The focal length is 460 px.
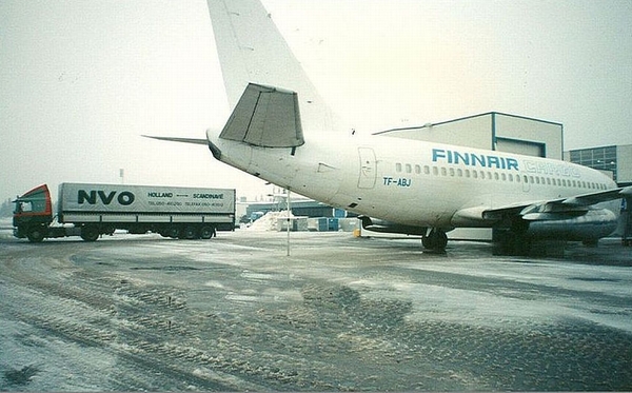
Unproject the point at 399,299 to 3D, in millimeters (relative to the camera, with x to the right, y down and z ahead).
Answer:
(1200, 1480, 6570)

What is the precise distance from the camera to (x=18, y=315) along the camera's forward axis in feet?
17.8

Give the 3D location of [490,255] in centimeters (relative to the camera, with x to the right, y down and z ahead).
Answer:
(587, 199, 1544)

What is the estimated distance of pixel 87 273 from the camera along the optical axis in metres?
9.55

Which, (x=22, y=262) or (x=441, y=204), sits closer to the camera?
(x=22, y=262)

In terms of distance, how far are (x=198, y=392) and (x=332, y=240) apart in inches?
927

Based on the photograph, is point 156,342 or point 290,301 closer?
point 156,342

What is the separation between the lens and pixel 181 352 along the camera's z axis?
155 inches

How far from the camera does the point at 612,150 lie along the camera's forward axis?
36906mm

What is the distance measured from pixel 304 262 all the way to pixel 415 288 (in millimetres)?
4910

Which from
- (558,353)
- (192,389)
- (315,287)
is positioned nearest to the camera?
(192,389)

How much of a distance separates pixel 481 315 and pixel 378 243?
56.8 ft

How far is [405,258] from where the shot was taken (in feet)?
44.9

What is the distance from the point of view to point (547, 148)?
1190 inches

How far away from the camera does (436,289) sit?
7574 millimetres

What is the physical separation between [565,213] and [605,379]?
1316cm

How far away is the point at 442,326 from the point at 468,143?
2512 cm

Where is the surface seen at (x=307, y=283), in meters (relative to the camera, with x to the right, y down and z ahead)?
(-0.16, 1.55, 8.13)

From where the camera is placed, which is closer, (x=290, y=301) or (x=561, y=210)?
(x=290, y=301)

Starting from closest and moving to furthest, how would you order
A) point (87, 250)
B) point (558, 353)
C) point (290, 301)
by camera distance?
point (558, 353)
point (290, 301)
point (87, 250)

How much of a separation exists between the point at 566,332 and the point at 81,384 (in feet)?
14.7

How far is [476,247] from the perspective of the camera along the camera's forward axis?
2081cm

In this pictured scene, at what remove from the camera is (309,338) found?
443cm
